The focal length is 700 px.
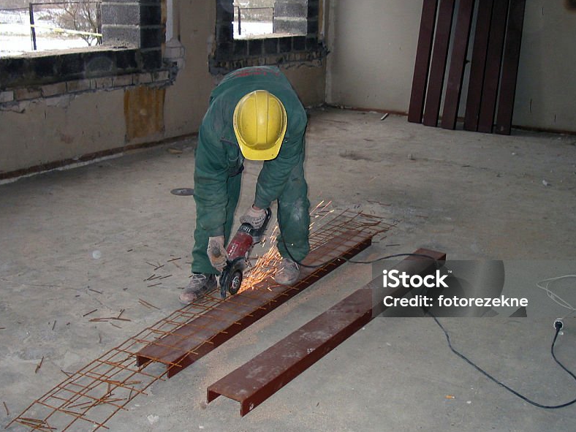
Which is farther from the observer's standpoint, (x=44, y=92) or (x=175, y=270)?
(x=44, y=92)

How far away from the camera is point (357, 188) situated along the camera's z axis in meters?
5.59

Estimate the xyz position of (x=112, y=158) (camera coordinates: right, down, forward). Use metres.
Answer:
(-1.57, -0.51, 6.31)

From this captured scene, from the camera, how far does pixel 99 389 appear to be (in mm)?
2831

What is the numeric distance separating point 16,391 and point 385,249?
7.64 feet

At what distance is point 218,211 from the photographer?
3325mm

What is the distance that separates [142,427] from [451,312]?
1.68 meters

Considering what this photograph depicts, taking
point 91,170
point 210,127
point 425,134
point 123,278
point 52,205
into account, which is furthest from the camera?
point 425,134

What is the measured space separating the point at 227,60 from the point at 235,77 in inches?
158

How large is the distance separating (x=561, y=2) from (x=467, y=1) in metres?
0.98

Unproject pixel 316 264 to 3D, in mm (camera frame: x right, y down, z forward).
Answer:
(162, 274, 3955)

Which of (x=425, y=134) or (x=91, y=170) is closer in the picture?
(x=91, y=170)

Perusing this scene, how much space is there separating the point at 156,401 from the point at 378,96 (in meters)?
6.62

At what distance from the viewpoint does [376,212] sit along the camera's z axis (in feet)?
16.5

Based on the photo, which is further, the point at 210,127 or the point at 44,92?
the point at 44,92

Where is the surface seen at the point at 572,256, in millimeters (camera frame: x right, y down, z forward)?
(1730, 244, 4256)

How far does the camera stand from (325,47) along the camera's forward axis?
8933mm

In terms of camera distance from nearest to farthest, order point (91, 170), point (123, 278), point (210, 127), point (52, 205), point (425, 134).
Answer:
point (210, 127) → point (123, 278) → point (52, 205) → point (91, 170) → point (425, 134)

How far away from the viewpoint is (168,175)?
5821mm

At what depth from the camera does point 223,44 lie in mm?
7189

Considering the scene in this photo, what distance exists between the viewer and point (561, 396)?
9.28 ft

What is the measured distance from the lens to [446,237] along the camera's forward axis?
14.9 feet

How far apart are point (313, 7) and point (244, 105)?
5.90m
